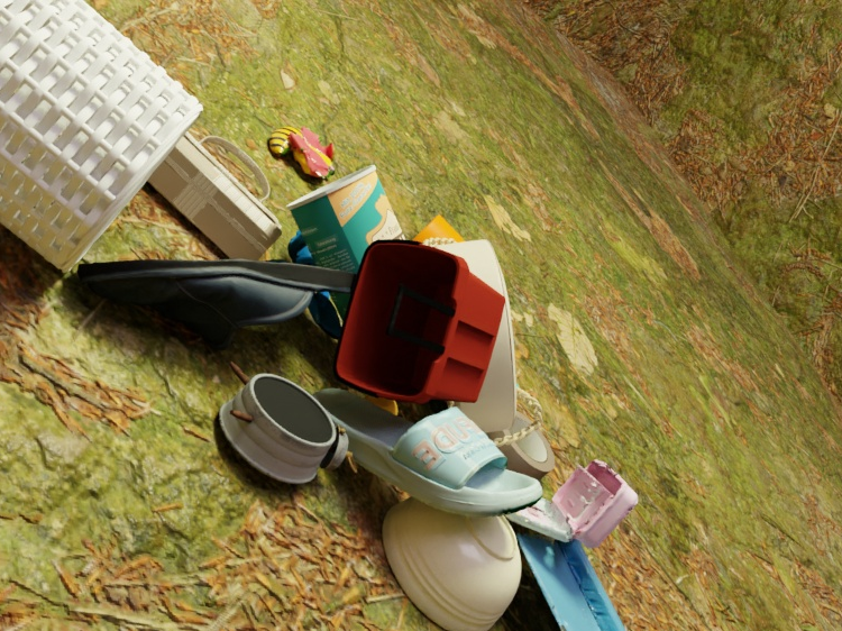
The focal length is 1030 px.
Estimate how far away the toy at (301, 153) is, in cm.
134.8
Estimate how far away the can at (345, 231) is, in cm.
106.5
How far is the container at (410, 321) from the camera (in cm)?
94.7
